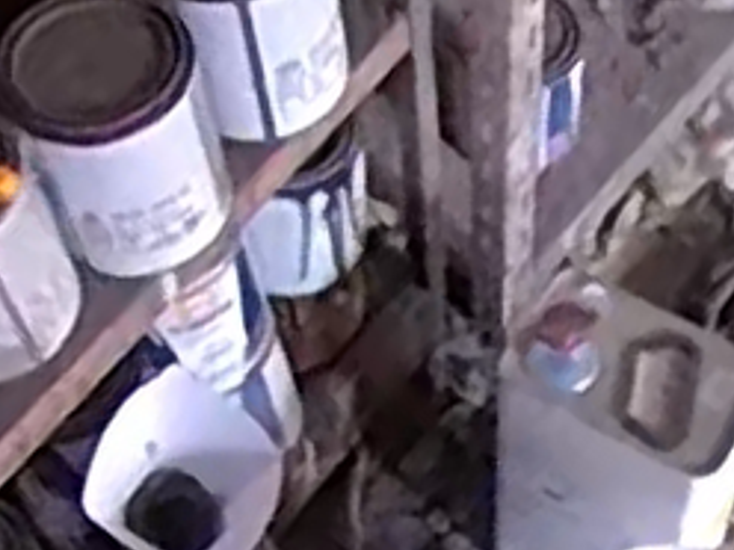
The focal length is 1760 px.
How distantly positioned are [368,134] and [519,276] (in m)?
0.32

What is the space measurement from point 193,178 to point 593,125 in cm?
61.2

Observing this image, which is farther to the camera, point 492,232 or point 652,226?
point 652,226

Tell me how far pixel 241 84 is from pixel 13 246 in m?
0.18

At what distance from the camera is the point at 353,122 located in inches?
48.42

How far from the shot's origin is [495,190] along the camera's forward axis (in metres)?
1.37

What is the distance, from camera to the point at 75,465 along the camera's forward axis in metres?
1.14

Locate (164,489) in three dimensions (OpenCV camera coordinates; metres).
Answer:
(-0.130, 0.138, 1.144)

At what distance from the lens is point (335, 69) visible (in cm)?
114.0

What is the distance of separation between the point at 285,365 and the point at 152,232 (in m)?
0.35

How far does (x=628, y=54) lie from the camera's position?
5.247 ft

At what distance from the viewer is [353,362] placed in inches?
58.21

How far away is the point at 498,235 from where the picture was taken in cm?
141.9

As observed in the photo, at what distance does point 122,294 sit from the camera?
1087 mm

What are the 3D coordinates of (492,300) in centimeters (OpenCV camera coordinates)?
(11.0, 2.2, 153.4)

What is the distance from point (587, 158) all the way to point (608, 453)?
0.39m

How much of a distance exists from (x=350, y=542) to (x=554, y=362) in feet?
1.15

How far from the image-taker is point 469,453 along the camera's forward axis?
5.118 feet

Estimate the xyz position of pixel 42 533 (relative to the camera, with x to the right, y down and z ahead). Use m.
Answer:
(-0.220, 0.177, 1.216)
